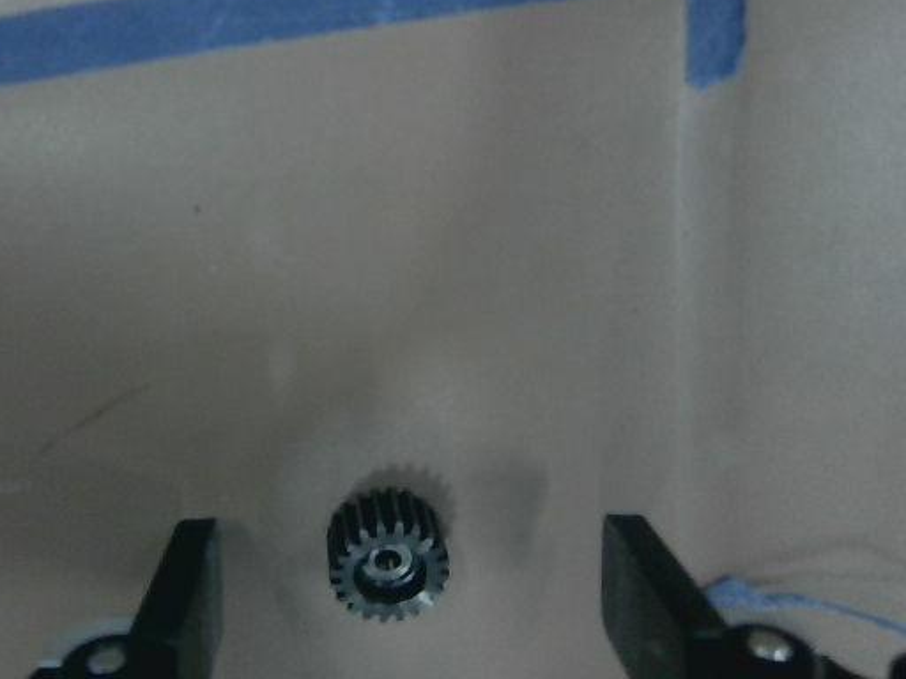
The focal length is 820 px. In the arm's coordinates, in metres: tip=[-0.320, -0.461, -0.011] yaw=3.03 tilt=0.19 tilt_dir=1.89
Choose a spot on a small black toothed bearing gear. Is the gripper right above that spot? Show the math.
Small black toothed bearing gear: pixel (388, 563)
Spot straight below the gripper: (408, 551)
Offset right in the picture ~ -0.004 m
Offset up in the picture ~ 0.001 m
Picture right, in the arm's axes = (cos(yaw), sin(yaw)) = (cos(3.03), sin(3.03)) = (-0.994, 0.111)
Picture up, in the arm's axes = (-sin(yaw), cos(yaw)) = (-0.111, -0.994)
Move = offset right * picture right + offset up * picture up = -0.004 * (-0.994, 0.111) + 0.001 * (-0.111, -0.994) = (0.004, -0.001) m
New position = tip + move = (-0.320, -0.461) + (0.004, -0.001) = (-0.316, -0.462) m
Distance to move = sqrt(0.004**2 + (-0.001)**2) = 0.004 m
Lined up (within 0.02 m)? 0.004 < 0.02, so yes
